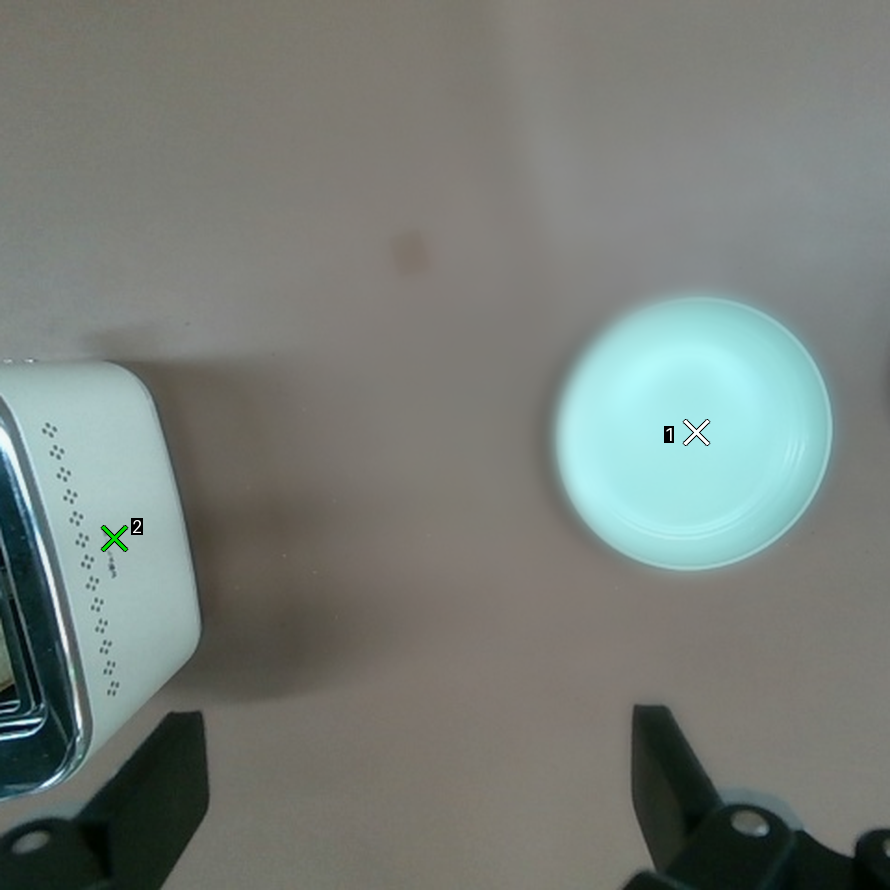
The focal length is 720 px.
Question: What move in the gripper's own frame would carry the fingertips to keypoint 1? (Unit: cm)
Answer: 17.9 cm right; 4.4 cm up; 37.7 cm forward

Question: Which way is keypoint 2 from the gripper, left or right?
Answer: left

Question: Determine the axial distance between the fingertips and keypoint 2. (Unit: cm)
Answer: 28.2 cm

